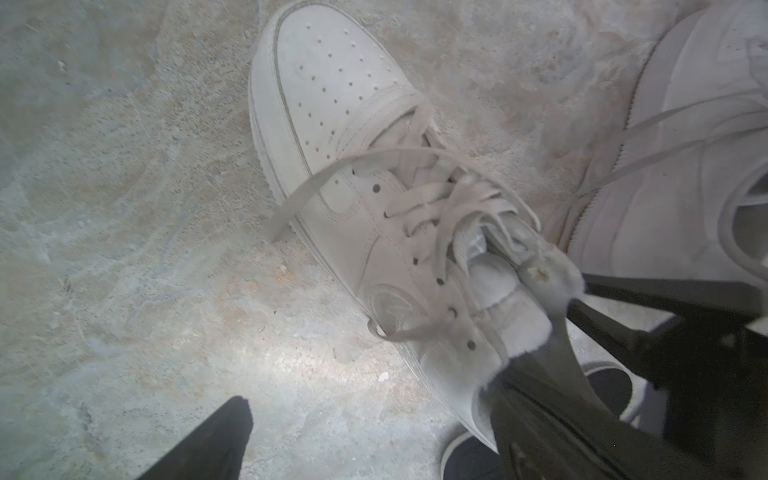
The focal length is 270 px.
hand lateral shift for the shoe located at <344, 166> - left 0.6 inches
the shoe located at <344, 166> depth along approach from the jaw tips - 3.0 inches
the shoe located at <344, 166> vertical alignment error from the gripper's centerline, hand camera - up 2.5 inches
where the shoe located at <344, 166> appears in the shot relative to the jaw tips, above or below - above
